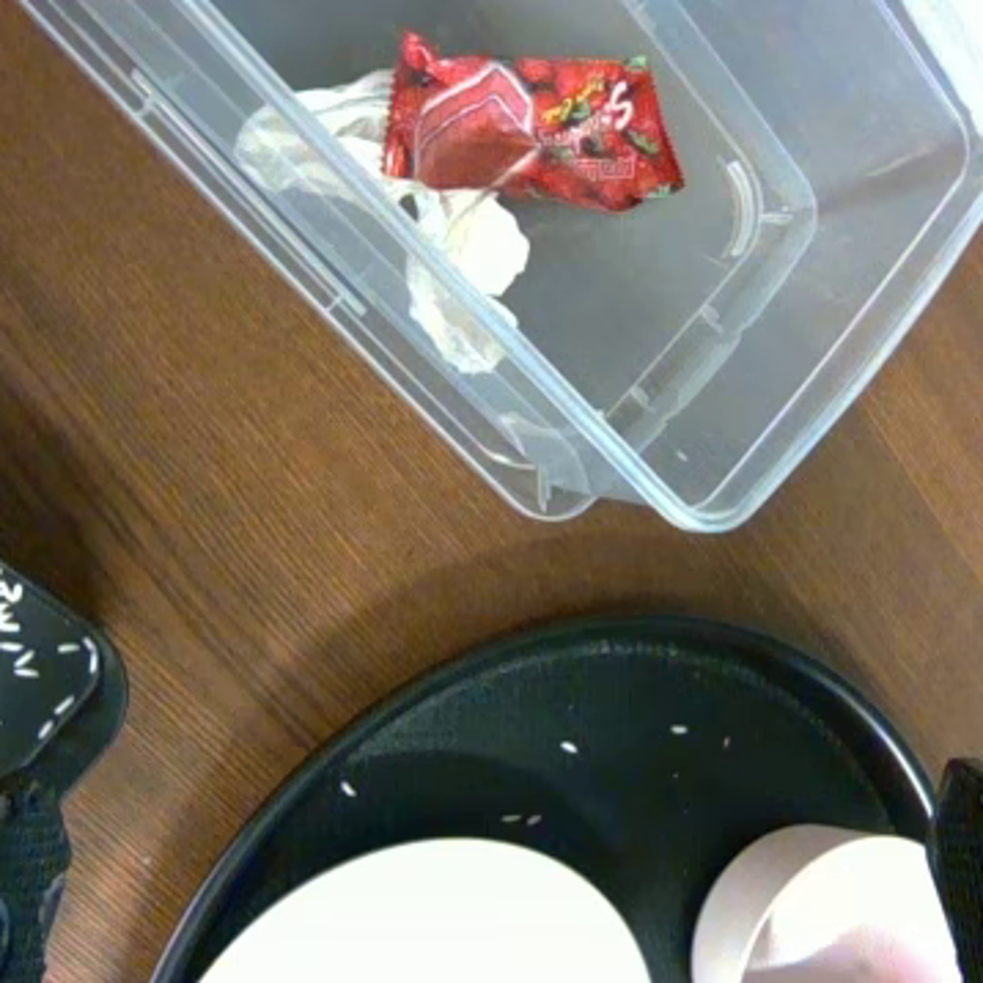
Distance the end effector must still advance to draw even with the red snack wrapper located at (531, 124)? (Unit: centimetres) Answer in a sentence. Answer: Moving straight along its axis, the tool tip reaches the level of the red snack wrapper located at (531, 124) after 26.1 centimetres.
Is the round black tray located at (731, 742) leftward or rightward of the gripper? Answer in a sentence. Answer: From the hand's current position, the round black tray located at (731, 742) is to the right.
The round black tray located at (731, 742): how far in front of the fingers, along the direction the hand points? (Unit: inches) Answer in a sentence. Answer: The approach depth from the fingertips to the round black tray located at (731, 742) is about 8.6 inches.
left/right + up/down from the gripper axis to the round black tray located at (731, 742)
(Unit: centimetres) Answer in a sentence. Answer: The in-plane displacement from the gripper axis to the round black tray located at (731, 742) amounts to 9.4 centimetres to the right and 18.5 centimetres down.
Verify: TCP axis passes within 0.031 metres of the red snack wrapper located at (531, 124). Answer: no
